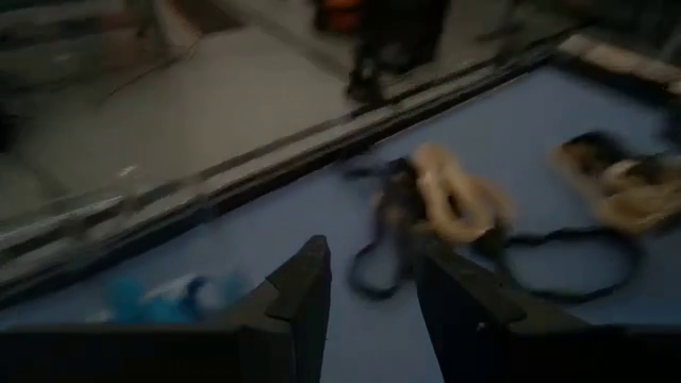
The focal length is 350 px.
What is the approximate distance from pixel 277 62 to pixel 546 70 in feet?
7.021

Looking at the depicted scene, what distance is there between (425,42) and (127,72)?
6.554 feet

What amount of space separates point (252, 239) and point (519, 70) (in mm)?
538

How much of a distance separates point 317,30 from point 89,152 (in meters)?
1.941

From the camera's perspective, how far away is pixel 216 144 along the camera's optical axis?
1783 millimetres

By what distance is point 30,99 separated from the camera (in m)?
1.980

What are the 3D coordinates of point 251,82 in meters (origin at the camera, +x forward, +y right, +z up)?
(2.235, -0.593, 0.730)

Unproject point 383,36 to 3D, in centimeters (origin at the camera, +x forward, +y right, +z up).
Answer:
(229.2, 27.2, 105.5)

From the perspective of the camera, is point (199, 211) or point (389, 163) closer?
point (199, 211)

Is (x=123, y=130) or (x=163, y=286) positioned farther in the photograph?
(x=123, y=130)

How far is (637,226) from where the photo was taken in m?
0.343

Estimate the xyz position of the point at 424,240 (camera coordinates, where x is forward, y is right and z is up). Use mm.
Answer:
(319, 75, -43)

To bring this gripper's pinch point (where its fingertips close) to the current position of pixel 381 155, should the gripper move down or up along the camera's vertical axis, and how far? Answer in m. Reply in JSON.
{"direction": "up", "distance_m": 0.066}

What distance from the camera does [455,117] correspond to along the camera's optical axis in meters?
0.492

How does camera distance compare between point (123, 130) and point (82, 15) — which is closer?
point (123, 130)

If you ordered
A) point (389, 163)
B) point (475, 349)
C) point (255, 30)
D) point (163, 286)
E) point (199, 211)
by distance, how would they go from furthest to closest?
point (255, 30)
point (389, 163)
point (199, 211)
point (163, 286)
point (475, 349)

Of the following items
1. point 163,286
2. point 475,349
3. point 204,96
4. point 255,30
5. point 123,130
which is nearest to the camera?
point 475,349

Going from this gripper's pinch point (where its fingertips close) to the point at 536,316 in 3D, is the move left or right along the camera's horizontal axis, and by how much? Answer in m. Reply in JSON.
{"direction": "right", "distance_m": 0.024}

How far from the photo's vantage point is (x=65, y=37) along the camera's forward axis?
2191 millimetres

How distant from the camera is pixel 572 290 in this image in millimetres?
299

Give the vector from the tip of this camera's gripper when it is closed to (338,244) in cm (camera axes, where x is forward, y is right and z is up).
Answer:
(21.4, -1.4, -2.7)

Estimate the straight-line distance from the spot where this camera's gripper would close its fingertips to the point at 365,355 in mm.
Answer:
175

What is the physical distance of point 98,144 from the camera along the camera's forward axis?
1.742 meters

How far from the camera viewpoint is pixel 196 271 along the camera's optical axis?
0.968 ft

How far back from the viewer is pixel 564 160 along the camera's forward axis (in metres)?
0.422

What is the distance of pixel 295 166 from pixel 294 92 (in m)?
1.929

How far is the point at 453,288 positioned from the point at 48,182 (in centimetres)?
198.3
